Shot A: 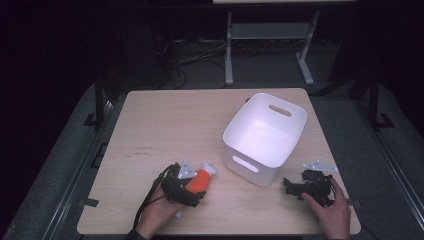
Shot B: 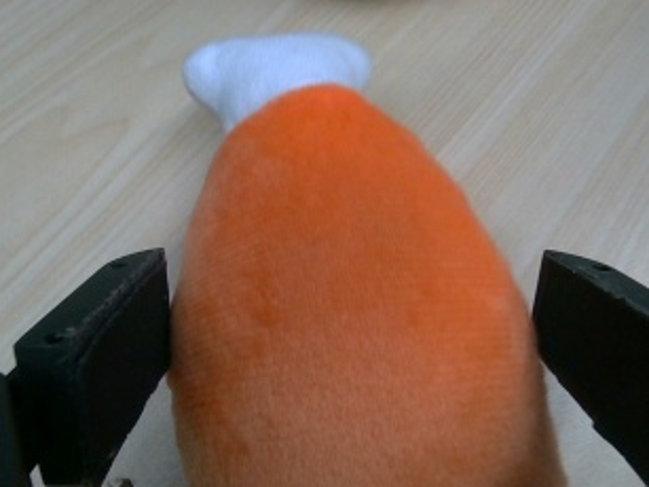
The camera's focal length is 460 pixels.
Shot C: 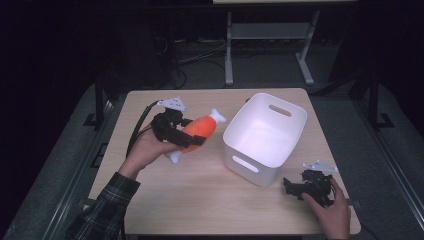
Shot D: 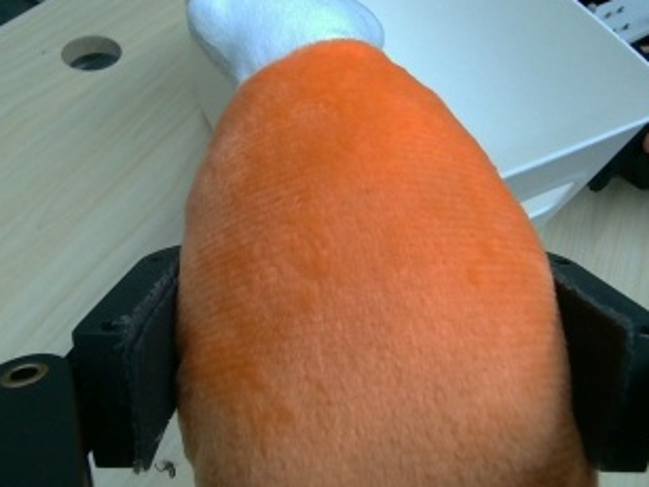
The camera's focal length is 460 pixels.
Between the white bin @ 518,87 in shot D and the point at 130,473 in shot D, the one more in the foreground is the point at 130,473 in shot D.
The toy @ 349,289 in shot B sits 7.6cm from the camera.
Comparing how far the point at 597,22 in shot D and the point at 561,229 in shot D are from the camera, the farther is the point at 561,229 in shot D.
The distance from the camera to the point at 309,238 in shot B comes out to 8.1cm.
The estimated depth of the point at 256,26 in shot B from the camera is 16.8cm.
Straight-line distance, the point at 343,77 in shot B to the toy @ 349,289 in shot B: 6.1cm.
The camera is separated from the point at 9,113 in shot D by 34.2cm.
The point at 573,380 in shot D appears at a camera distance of 7.3cm.
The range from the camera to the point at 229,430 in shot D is 6.0cm.
